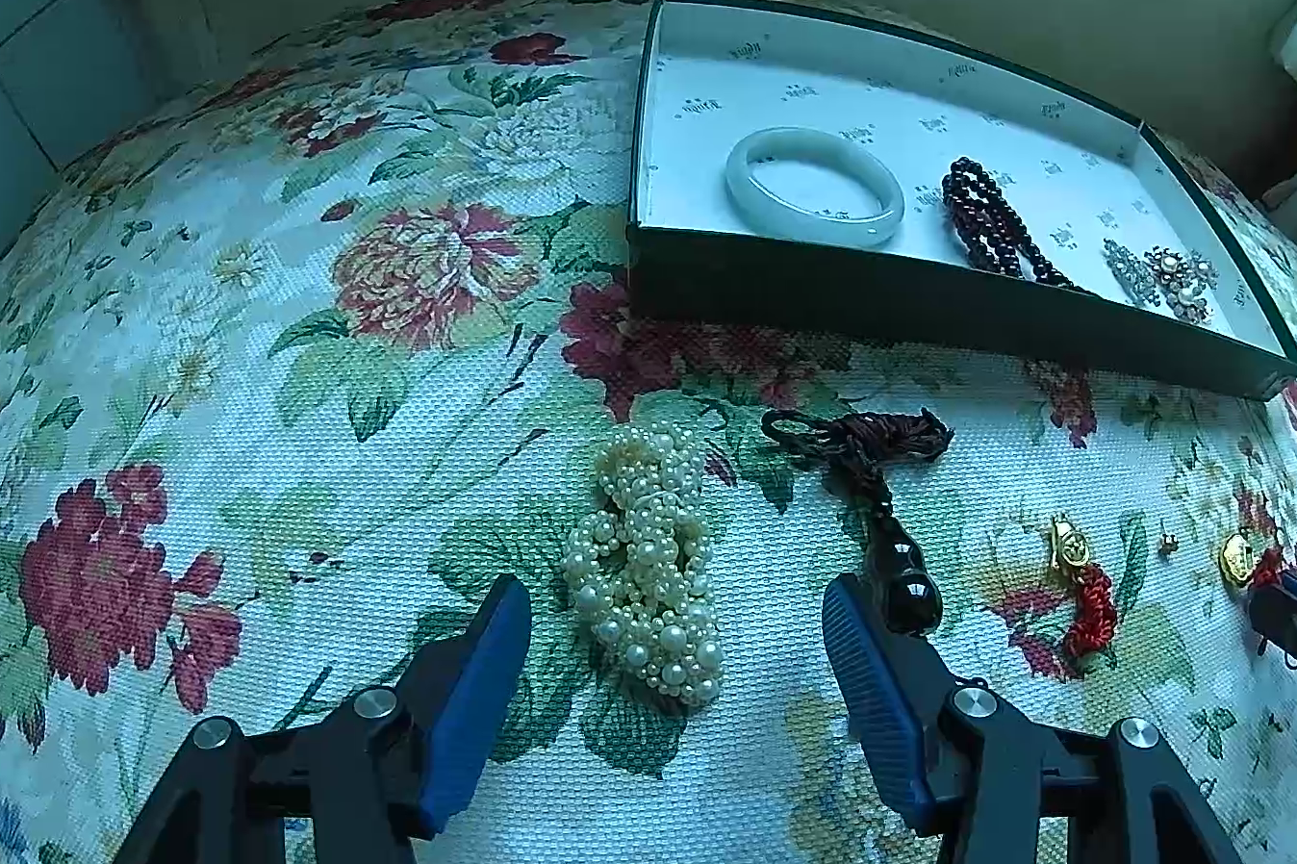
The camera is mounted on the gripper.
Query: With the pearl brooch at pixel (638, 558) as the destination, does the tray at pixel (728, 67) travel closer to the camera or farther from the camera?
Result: Closer
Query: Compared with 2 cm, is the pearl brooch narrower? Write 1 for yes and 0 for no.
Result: 0
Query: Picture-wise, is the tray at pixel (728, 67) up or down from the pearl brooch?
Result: Up
